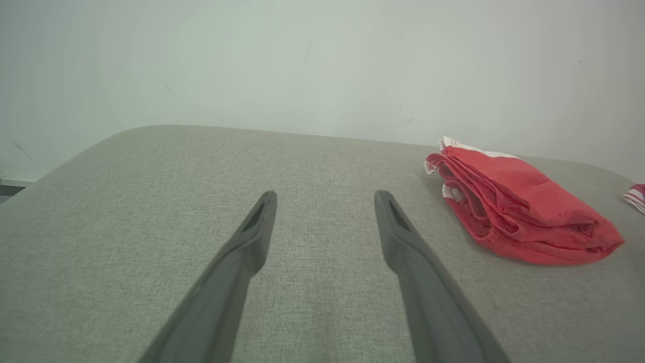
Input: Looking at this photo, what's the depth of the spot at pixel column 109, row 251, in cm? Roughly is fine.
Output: 20
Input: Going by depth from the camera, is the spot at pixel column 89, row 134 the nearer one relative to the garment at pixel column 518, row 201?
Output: No.
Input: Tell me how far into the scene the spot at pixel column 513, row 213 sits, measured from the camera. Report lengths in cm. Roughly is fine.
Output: 22
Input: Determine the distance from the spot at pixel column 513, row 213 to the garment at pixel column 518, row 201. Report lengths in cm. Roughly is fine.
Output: 1
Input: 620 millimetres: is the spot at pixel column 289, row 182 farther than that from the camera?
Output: No.
